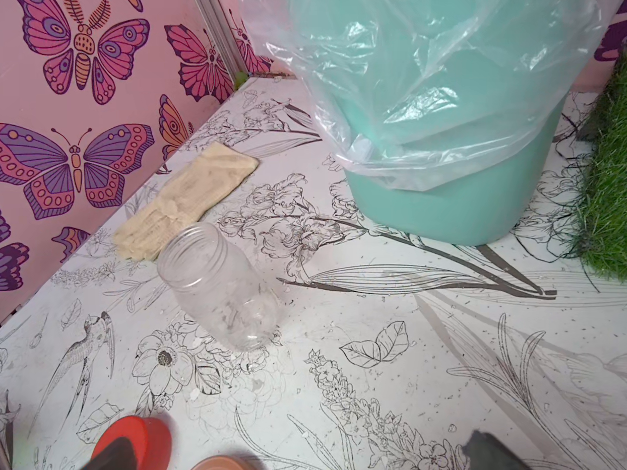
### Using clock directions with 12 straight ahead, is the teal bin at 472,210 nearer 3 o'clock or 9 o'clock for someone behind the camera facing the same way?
3 o'clock

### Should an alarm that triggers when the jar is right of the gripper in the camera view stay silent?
yes

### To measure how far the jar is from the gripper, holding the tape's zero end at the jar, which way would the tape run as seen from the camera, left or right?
right

